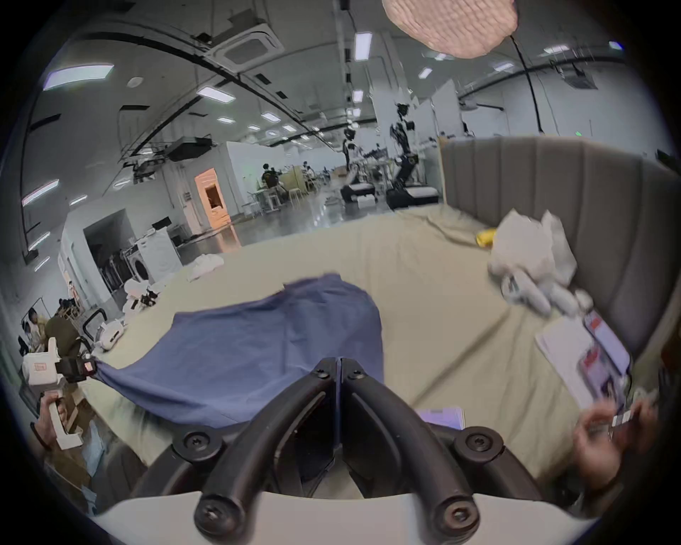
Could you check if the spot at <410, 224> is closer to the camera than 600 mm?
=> No.
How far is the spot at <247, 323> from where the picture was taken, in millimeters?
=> It's roughly 459 mm from the lens.
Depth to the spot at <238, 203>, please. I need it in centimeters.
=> Maybe 626.3 cm.
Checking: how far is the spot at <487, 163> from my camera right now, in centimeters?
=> About 52.0 cm.
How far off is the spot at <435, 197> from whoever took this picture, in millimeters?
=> About 2314 mm.
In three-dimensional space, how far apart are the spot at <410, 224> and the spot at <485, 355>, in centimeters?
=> Close to 66.1 cm.
